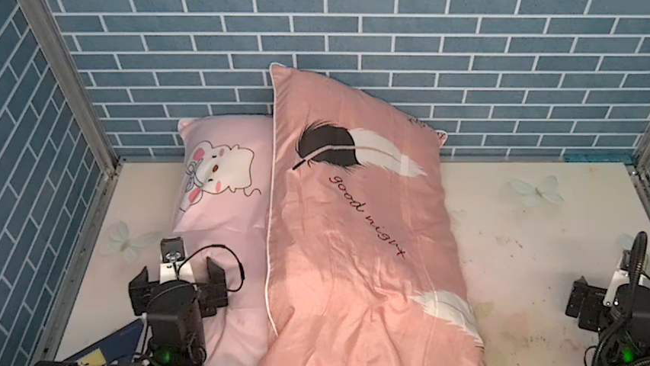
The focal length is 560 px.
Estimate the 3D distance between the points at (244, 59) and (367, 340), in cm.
58.8
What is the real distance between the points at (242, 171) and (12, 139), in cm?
37.7
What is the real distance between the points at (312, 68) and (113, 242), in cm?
51.4
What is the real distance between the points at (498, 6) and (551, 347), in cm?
59.9
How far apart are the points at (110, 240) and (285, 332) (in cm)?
50.8
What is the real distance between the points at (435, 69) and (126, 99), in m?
0.63
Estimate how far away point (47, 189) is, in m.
1.03
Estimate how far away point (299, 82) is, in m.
1.05
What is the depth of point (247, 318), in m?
0.86
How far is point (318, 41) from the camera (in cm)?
104.7
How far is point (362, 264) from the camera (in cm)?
83.9
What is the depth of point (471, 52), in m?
1.07
